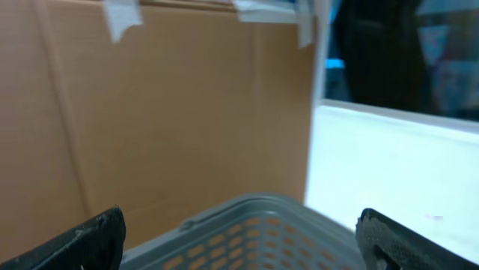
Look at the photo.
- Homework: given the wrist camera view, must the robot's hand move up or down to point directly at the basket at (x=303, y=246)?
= down
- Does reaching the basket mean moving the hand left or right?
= right
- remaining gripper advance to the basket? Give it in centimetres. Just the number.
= 20.8
